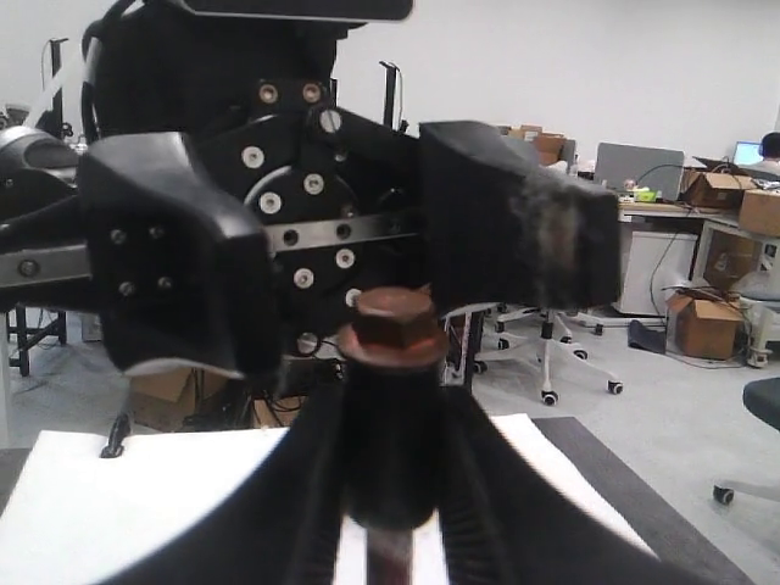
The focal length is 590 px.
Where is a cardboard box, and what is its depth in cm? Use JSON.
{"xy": [759, 213], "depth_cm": 278.7}
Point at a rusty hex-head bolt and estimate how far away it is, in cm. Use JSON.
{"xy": [394, 332], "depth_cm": 10.2}
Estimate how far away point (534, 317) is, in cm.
340.5
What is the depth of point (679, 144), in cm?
434.6
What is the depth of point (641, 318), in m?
3.523
